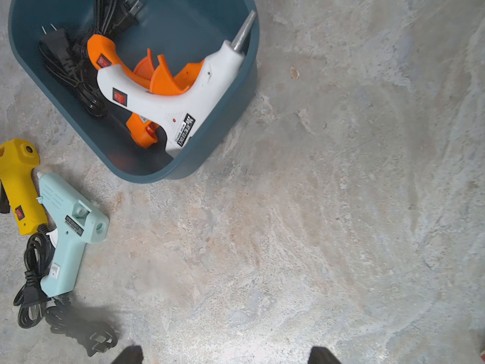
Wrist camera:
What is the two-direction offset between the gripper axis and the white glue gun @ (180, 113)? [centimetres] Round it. Left by 4 cm, up by 6 cm
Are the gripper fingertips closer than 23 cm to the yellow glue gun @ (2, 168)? No
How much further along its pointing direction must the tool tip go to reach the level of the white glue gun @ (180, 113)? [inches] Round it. 7 in
